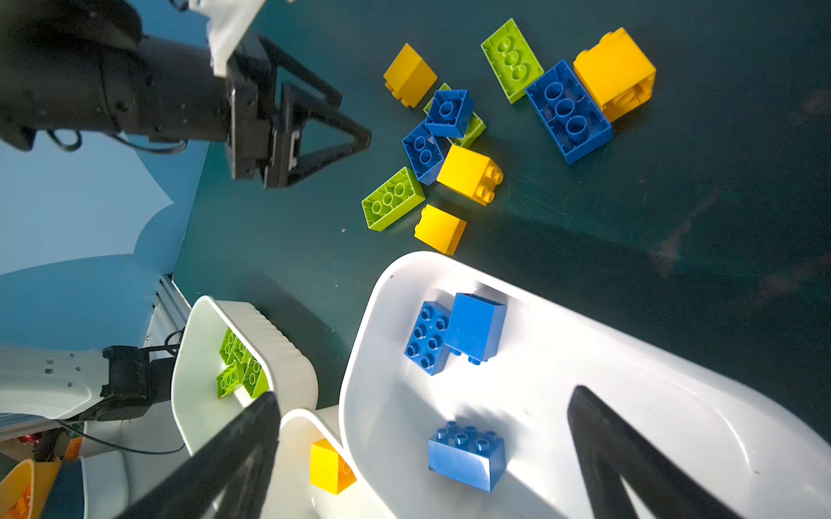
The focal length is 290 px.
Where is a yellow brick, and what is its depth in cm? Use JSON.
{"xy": [616, 71], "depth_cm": 18.6}
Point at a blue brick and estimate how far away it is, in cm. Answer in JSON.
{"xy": [575, 121], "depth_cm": 20.8}
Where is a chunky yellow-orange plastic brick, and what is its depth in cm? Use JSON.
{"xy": [411, 78], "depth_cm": 29.8}
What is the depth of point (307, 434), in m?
0.284
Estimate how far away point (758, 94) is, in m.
0.170
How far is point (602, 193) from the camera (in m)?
0.208
